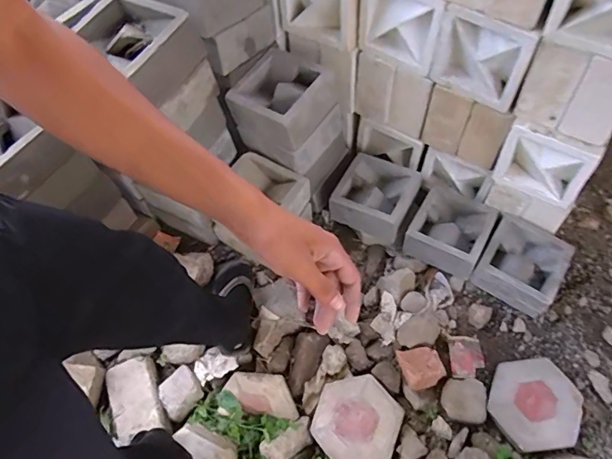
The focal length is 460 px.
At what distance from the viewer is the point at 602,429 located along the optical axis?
100.3cm

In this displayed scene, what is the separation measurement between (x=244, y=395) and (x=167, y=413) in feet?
0.617

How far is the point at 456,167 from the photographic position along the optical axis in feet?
4.113

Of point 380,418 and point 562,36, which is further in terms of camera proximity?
point 380,418

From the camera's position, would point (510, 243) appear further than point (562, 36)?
Yes

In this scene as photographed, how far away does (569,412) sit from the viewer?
3.264 feet

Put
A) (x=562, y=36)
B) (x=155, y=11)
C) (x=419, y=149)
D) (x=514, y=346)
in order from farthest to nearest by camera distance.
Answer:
(x=419, y=149)
(x=514, y=346)
(x=155, y=11)
(x=562, y=36)

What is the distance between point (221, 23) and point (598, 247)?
118.6 centimetres

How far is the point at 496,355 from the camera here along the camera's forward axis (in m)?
1.132

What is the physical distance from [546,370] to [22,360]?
1.074m

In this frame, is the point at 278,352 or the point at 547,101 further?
the point at 278,352

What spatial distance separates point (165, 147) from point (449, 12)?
762mm

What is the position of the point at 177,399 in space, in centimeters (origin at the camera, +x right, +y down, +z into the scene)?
(-31.1, 41.5, 113.0)

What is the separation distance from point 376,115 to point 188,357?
81.1 cm

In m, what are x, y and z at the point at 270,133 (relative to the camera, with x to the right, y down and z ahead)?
(-0.085, -0.240, 1.159)

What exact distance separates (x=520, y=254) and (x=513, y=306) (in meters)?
0.142

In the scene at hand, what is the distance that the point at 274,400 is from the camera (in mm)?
1111

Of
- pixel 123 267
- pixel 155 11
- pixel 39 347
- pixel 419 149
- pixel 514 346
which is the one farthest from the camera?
pixel 419 149

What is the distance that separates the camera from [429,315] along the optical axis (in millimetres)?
1188

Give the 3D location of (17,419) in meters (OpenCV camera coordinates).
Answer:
(-0.283, 0.189, 0.471)

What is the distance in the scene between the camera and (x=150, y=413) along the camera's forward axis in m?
1.090

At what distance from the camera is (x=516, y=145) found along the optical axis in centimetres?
106.8

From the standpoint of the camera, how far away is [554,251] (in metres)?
1.170
